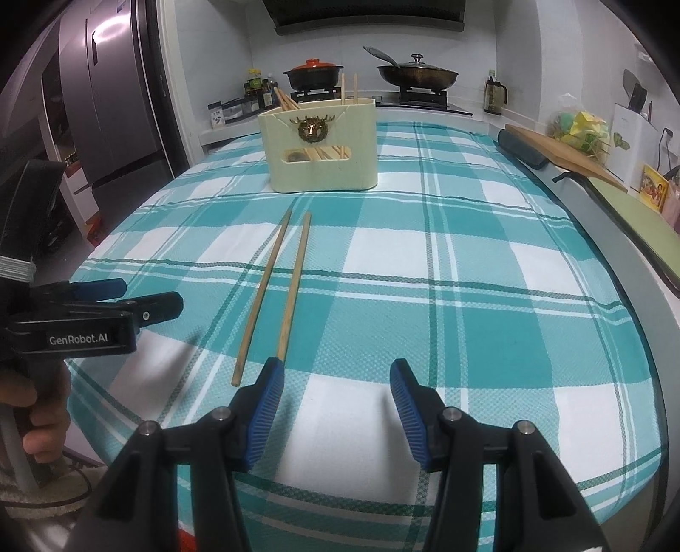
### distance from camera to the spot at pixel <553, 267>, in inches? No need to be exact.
8 inches.

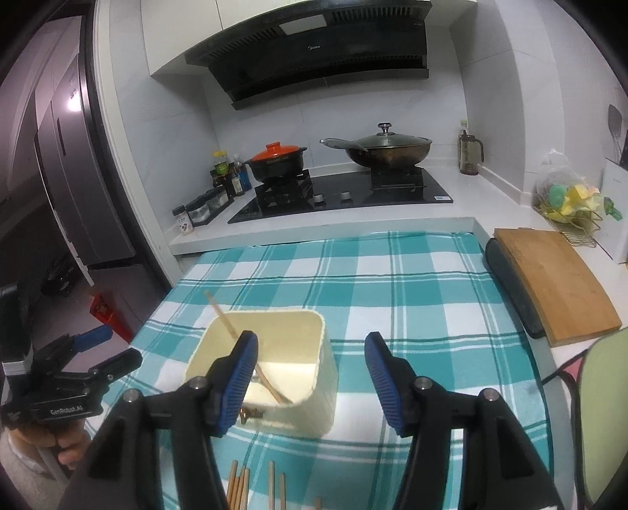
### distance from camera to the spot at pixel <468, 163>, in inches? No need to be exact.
31 inches.

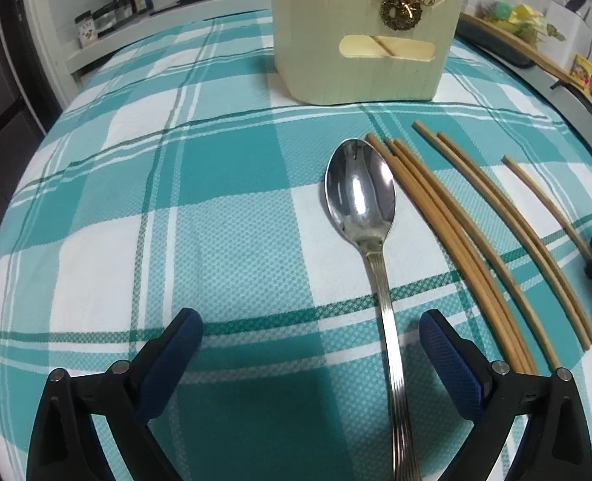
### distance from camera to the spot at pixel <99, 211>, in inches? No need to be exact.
6 inches.

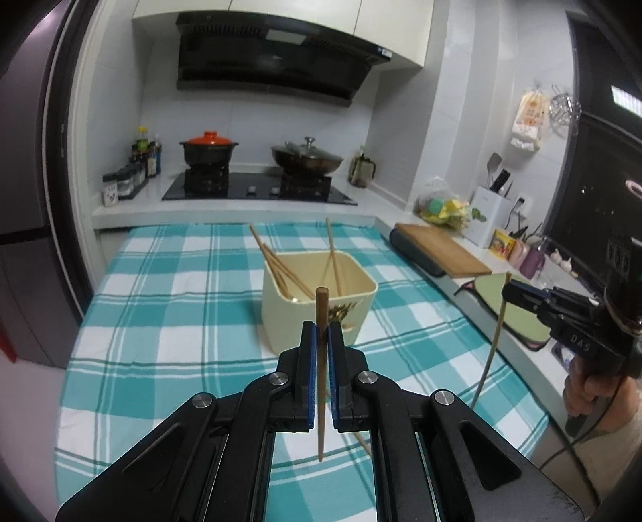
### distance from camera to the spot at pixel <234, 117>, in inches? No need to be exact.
40 inches.

